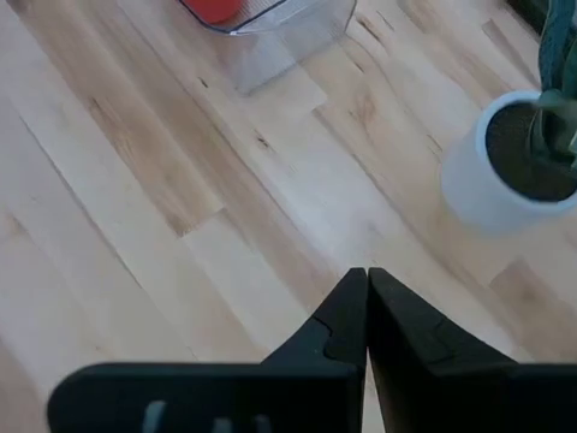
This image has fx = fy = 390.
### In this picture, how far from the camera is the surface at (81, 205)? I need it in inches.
13.0 inches

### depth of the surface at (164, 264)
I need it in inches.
12.5 inches

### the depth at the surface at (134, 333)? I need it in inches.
12.0 inches

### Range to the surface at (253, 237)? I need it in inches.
12.7 inches

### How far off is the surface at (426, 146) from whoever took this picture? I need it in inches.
13.6 inches

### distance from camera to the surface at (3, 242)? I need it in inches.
12.7 inches

